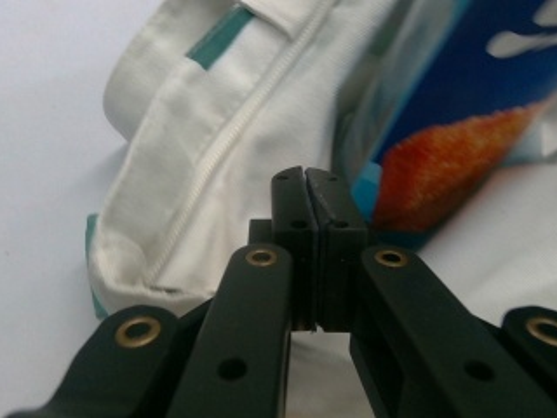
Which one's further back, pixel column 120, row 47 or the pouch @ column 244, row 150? pixel column 120, row 47
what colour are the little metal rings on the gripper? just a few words brassy gold
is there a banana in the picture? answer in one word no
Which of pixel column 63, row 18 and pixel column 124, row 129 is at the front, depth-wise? pixel column 124, row 129
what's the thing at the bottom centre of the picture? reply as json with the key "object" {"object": "robot gripper"}
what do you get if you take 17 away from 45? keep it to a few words it's 28
